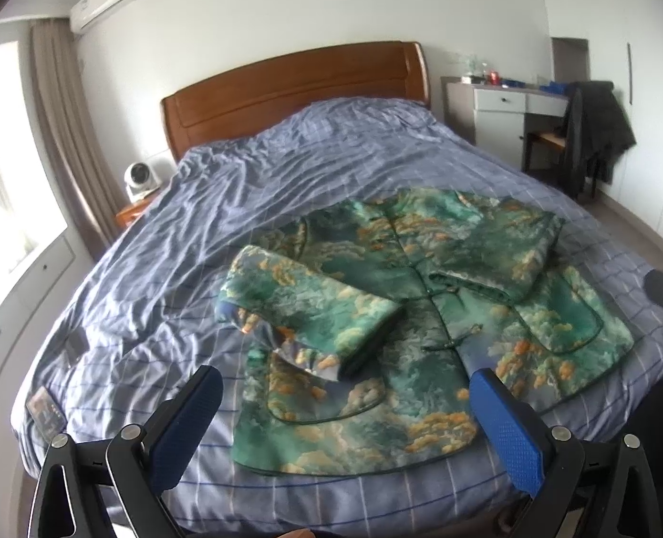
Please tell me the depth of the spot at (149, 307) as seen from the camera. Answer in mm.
Approximately 545 millimetres.
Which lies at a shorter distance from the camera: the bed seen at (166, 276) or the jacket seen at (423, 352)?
Looks like the jacket.
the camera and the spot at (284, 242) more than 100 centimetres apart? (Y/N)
N
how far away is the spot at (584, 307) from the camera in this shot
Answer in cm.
About 31.8 centimetres.
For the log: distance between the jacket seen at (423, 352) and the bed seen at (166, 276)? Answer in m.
Somewhere around 0.600 metres.
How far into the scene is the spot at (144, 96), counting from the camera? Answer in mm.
1711 millimetres, roughly.
